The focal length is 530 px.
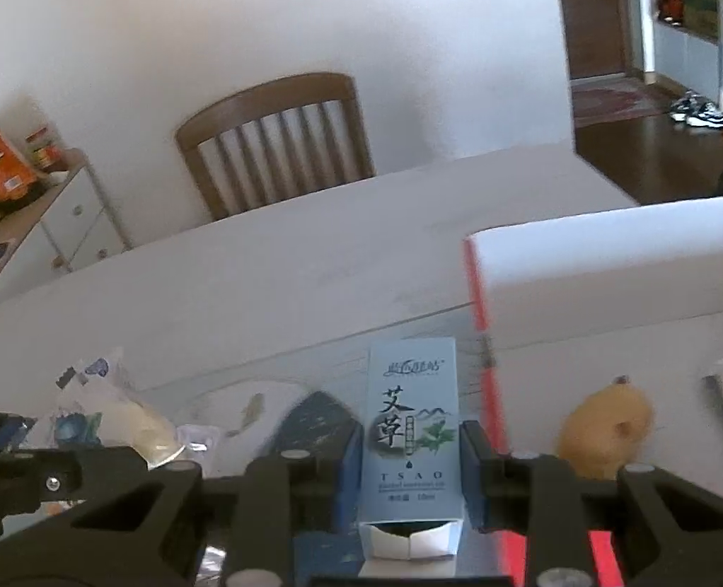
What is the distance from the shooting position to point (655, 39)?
95.78 inches

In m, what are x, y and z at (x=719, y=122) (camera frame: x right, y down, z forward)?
(1.712, -0.857, 2.032)

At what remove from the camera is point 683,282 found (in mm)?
343

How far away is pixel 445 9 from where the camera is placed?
1.132m

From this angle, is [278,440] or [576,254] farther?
[278,440]

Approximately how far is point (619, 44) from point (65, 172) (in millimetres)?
3009

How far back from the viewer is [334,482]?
10.5 centimetres

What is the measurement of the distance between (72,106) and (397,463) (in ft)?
4.610

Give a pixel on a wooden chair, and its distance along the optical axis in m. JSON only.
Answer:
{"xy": [275, 137], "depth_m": 1.296}

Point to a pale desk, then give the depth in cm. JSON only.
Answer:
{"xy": [296, 279], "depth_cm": 55.7}

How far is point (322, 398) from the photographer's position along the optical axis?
0.417 m

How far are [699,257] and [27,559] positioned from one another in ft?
1.334

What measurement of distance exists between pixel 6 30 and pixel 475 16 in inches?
47.84

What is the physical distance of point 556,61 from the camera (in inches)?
48.03

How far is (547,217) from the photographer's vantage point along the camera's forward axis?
527 mm

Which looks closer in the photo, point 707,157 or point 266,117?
point 266,117

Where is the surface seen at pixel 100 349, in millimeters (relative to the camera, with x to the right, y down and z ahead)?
(-308, 62, 564)

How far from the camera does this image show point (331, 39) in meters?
1.165

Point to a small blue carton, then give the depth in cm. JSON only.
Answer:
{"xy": [409, 434], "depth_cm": 13.9}
